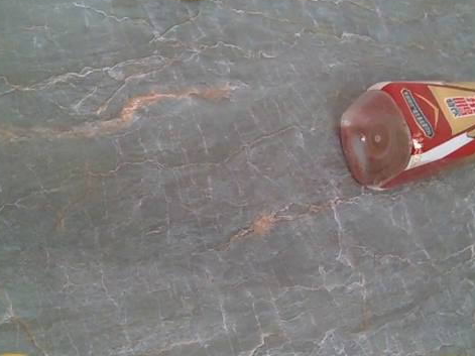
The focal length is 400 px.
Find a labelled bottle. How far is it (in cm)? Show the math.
Location: (405, 131)
Endpoints: (424, 81), (449, 168)
Apparent span = √((449 - 424)² + (168 - 81)²) = 91 px
True span ≈ 6.3 cm
Distance = focal length · true span / apparent span = 400 · 6.3 / 91 = 27.7 cm
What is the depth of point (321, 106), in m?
0.32
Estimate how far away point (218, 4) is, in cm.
30.8
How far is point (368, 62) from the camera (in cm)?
35.4
